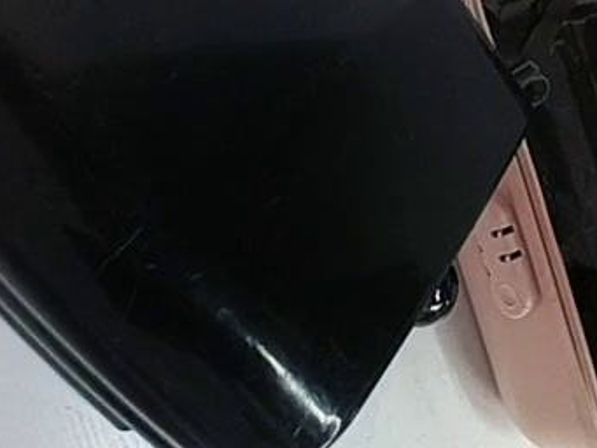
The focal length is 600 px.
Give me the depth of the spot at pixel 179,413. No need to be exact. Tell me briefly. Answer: Roughly 133 millimetres from the viewpoint.
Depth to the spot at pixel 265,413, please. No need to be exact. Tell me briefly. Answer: Roughly 140 millimetres.
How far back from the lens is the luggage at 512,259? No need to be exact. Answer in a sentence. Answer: It's roughly 350 millimetres from the lens.
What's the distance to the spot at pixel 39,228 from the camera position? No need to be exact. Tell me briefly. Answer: 118 millimetres, roughly.
